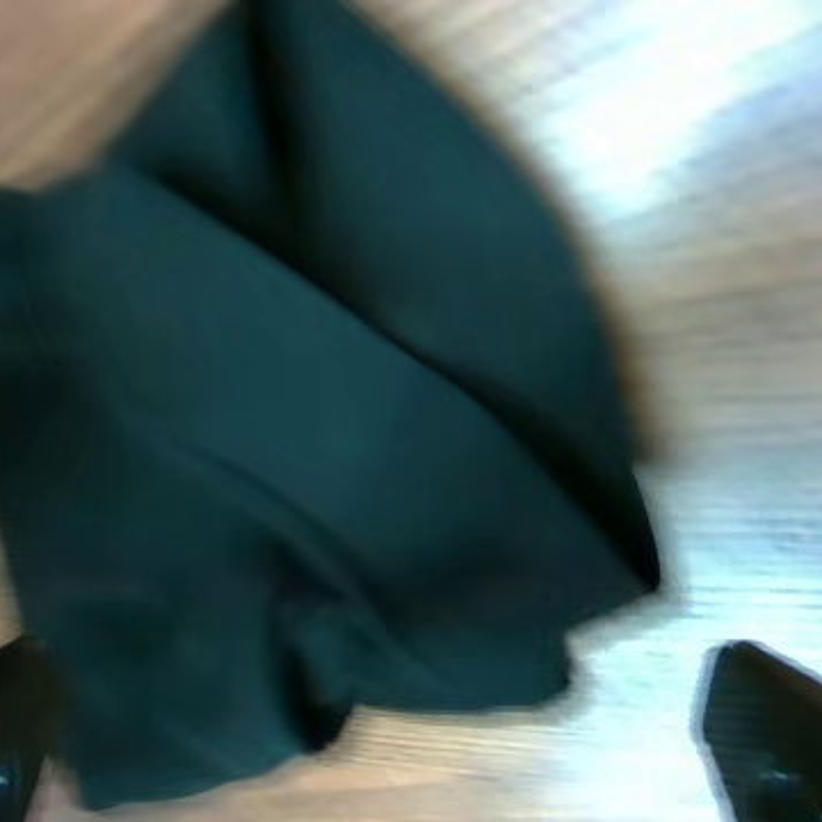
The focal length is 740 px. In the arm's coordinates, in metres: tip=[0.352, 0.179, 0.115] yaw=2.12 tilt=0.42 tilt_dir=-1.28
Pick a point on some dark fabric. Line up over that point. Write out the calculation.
Dark fabric: pixel (272, 339)
Going straight down, the gripper lands at: (556, 412)
Offset right in the image ≈ -0.078 m
Offset up in the image ≈ 0.015 m
Image right, in the arm's axes = (cos(yaw), sin(yaw)) = (cos(2.12), sin(2.12)) = (-0.522, 0.853)
Image up, in the arm's axes = (-sin(yaw), cos(yaw)) = (-0.853, -0.522)
Move = offset right × image right + offset up × image up = -0.078 × (-0.522, 0.853) + 0.015 × (-0.853, -0.522) = (0.028, -0.074) m
Target = tip + move = (0.352, 0.179) + (0.028, -0.074) = (0.380, 0.105) m
Length of the move = √(0.028² + (-0.074)²) = 0.079 m
Lined up already (within 0.02 m)? 0.079 ≥ 0.02, so no
